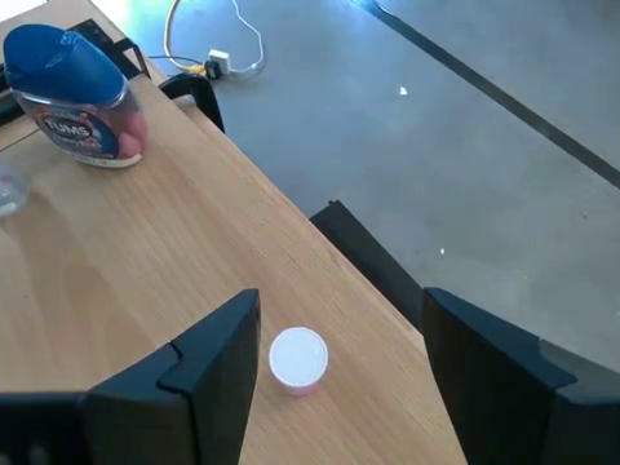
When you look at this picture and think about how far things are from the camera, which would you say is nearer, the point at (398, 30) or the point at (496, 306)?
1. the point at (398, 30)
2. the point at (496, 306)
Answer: 2
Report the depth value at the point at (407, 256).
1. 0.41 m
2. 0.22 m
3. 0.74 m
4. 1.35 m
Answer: 4
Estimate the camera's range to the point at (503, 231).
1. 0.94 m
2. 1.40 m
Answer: 2
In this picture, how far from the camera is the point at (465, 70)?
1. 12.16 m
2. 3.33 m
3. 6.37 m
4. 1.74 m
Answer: 4
